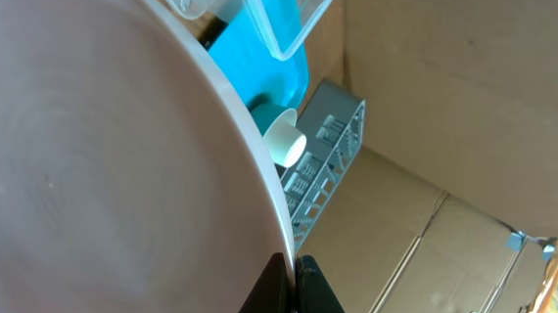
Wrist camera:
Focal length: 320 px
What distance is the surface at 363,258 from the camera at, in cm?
114.0 centimeters
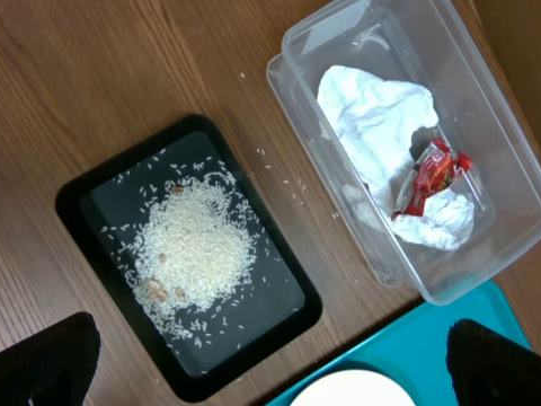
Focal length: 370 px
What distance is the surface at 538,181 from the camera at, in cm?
38.8 centimeters
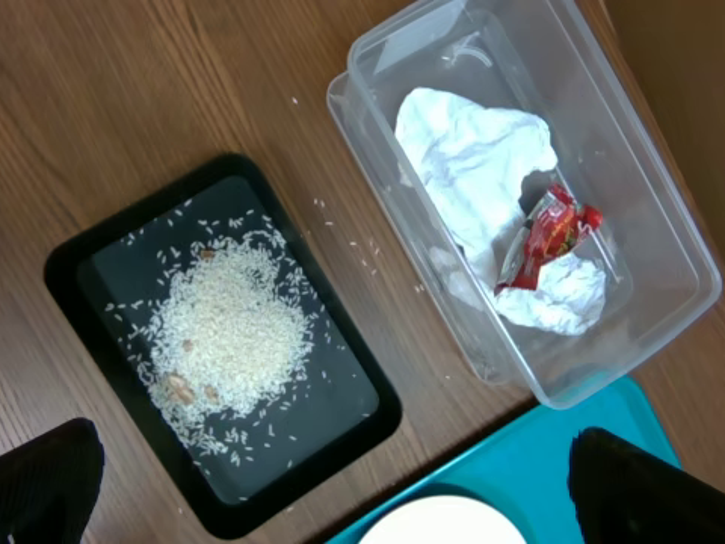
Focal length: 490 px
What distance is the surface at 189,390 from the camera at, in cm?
41.0 centimeters
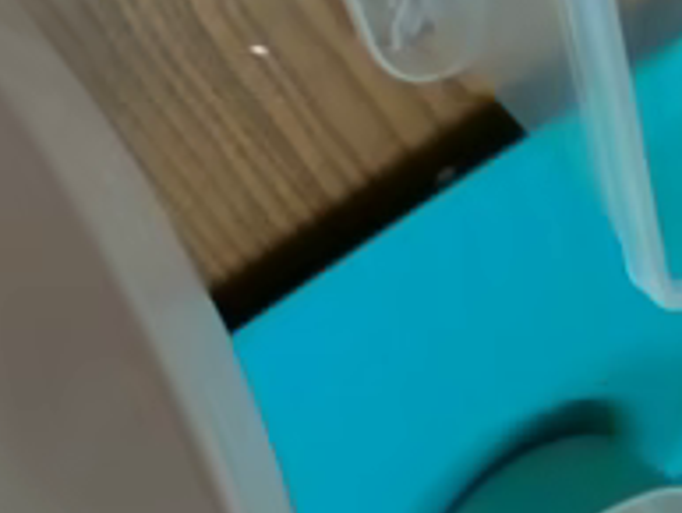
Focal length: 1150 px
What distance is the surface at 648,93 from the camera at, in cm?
35.7 centimeters
